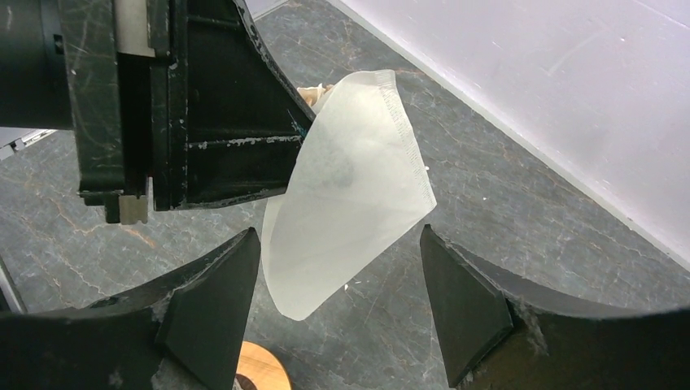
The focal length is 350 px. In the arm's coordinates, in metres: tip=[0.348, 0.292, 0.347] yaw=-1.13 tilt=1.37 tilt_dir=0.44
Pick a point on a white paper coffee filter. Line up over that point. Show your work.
White paper coffee filter: pixel (358, 198)
Where the gripper would land: (338, 260)
Gap right in the picture: about 0.009 m
Gap up in the picture: about 0.022 m
Picture right, in the arm's axes = (cos(yaw), sin(yaw)) = (cos(-1.13), sin(-1.13)) = (0.427, -0.904)
Picture up, in the arm's axes = (-sin(yaw), cos(yaw)) = (0.904, 0.427)
Move = gap right * picture right + gap up * picture up = 0.009 * (0.427, -0.904) + 0.022 * (0.904, 0.427) = (0.024, 0.001) m
Target = tip + move = (0.348, 0.292) + (0.024, 0.001) = (0.372, 0.293) m
Distance to move = sqrt(0.024^2 + 0.001^2) = 0.024 m
Lined up before moving (within 0.02 m)? 0.024 >= 0.02, so no
